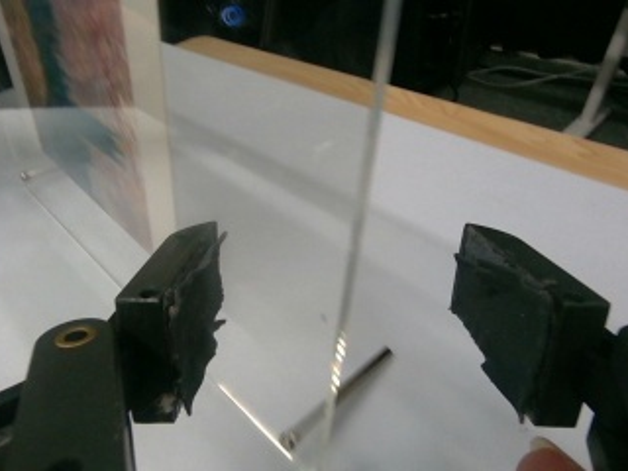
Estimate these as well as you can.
Query: what is distance of the surface at (426,183) to the camera
Result: 31.8 centimetres
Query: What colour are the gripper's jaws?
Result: The gripper's jaws are black.
Query: Checking: how far is the spot at (367,371) from my camera right now?
Result: 20.9 centimetres
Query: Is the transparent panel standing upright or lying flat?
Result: The transparent panel is standing upright.
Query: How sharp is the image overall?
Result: Somewhat soft and blurry
